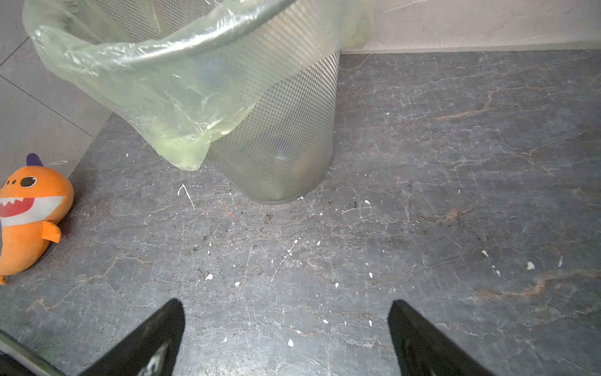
Along the camera's viewing axis, the bin located at <285, 130> is 21.5 cm out.
The distance from the camera to point <284, 49> comes out to 13.7 cm.
Point <65, 44> sits 13.1 cm from the camera.
Point <56, 229> appears at a camera distance of 42.6 cm.
The direct distance between point <217, 294> and point <284, 49> works out to 33.5 cm.
The distance from the camera to point <81, 345> is 34.9 cm.
